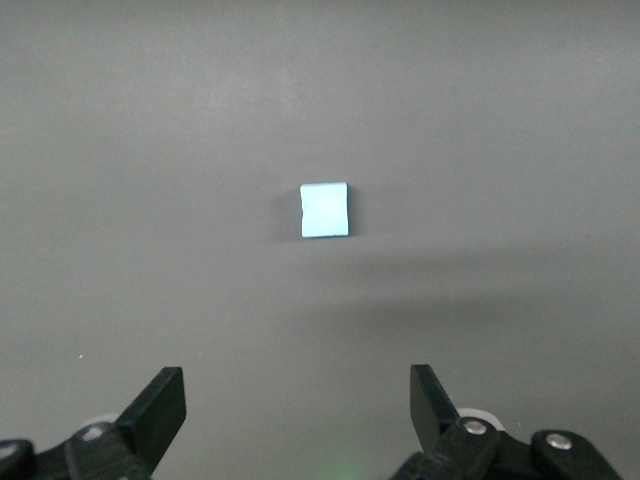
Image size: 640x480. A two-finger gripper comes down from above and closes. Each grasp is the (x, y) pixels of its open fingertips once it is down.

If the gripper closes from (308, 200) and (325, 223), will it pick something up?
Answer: No

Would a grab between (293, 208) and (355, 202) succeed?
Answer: Yes

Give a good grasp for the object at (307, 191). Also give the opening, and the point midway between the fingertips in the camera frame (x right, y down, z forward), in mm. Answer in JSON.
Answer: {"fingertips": [[296, 208], [354, 207]], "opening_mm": 75, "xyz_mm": [3, -48, 507]}

